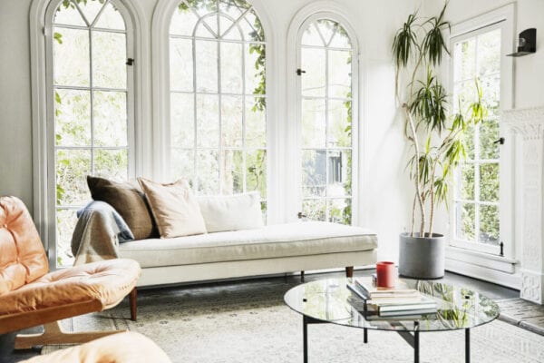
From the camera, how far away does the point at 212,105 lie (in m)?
4.18

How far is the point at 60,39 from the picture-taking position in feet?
12.3

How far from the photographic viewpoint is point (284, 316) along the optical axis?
3.15 meters

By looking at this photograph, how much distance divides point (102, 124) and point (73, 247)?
125 centimetres

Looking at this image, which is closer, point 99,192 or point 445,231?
point 99,192

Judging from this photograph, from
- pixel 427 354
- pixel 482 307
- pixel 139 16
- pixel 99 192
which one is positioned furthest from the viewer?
pixel 139 16

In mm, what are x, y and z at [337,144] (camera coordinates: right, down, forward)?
(617, -345, 4598)

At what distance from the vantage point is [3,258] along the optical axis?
2.38 m

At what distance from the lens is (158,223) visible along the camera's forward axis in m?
3.40

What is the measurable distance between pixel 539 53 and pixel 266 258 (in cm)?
251

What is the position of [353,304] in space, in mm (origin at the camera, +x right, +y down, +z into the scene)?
(358, 542, 2160)

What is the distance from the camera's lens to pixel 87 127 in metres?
3.81

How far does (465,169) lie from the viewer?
4.39 meters

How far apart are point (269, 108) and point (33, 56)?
6.25 ft

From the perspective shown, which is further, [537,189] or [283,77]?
[283,77]

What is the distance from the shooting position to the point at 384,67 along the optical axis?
4707 mm

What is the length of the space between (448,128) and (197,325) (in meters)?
2.85

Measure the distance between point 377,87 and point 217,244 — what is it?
2.36 meters

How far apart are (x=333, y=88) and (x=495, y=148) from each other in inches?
59.0

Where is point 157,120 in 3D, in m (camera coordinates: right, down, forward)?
(-0.93, -0.49, 3.96)

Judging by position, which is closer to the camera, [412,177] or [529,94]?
[529,94]

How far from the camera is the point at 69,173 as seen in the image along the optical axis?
3.78m

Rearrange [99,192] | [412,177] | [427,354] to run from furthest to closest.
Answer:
[412,177]
[99,192]
[427,354]
